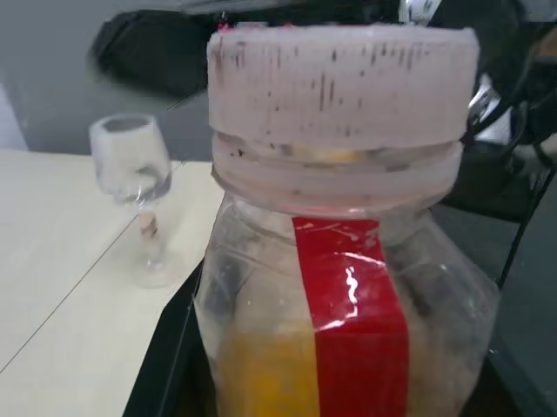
Prompt: The surface at (72, 321): more than 27 in from the lens or not?
Response: No.

Prompt: Any idea how far the surface at (15, 143) is from the surface at (325, 102)? Report lengths in inches. Answer in a sentence.
Response: The actual distance between the surface at (15, 143) and the surface at (325, 102) is close to 34.5 in.

Prompt: Estimate the camera's range to the surface at (325, 102). Report lengths in inches. Answer in a sentence.
Response: The z-distance from the camera to the surface at (325, 102) is 2.5 in.

